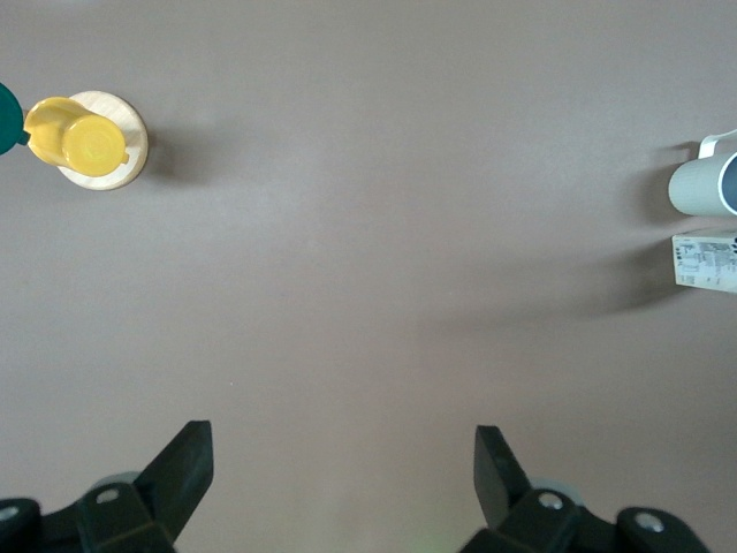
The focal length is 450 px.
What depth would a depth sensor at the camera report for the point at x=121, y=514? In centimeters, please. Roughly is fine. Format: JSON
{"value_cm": 10}
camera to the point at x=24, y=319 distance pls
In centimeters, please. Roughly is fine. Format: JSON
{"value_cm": 64}
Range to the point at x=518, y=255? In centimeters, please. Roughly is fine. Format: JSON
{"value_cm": 63}
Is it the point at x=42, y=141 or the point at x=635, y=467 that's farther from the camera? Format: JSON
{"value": "point at x=635, y=467"}
